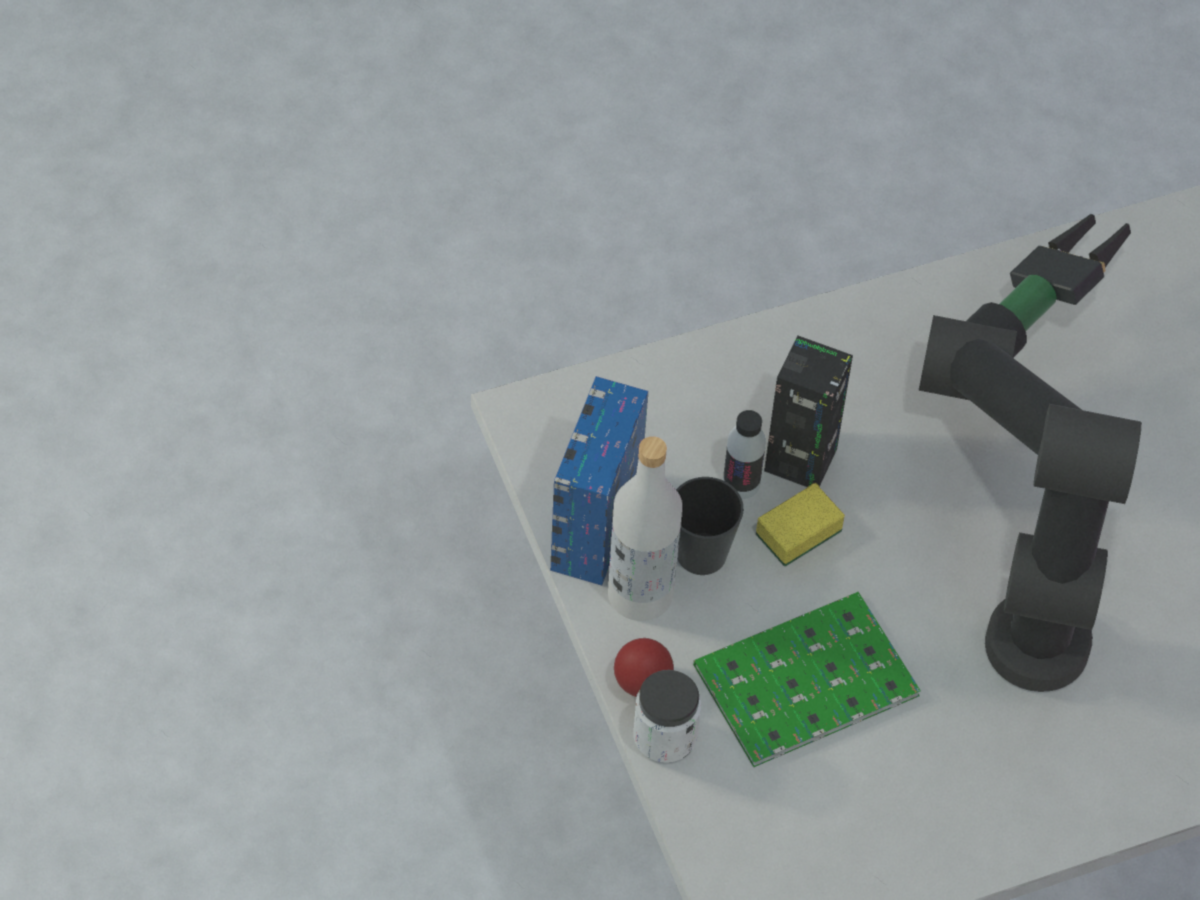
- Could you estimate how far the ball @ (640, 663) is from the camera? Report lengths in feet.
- About 11.9 feet.
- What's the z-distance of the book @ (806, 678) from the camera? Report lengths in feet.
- About 12.1 feet.
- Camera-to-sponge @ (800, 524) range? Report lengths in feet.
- About 12.4 feet.
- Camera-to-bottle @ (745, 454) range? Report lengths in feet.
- About 12.4 feet.
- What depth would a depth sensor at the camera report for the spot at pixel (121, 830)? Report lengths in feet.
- About 13.9 feet.
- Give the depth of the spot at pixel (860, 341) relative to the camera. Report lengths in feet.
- About 13.1 feet.
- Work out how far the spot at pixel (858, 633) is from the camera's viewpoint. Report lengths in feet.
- About 12.2 feet.
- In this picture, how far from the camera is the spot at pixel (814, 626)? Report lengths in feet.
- About 12.3 feet.
